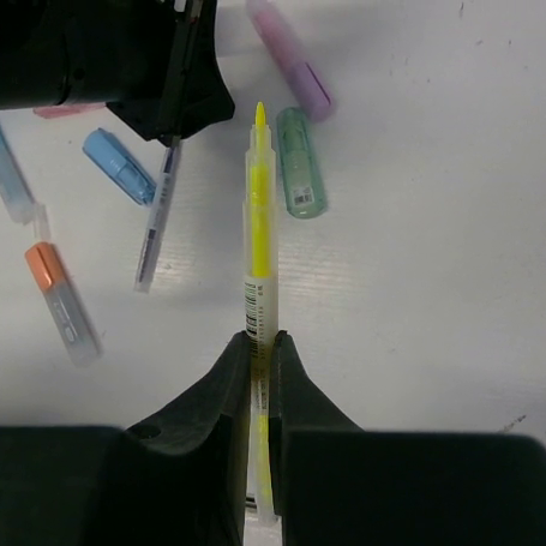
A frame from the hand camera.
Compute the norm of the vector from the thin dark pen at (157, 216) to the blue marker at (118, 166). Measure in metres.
Approx. 0.056 m.
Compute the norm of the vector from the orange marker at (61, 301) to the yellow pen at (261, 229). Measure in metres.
Approx. 0.332 m.
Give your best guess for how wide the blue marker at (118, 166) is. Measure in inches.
Approx. 1.1 in.
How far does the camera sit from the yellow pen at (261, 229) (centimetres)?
Approx. 13.2 cm.
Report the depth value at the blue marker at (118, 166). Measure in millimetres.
Approx. 395 mm.
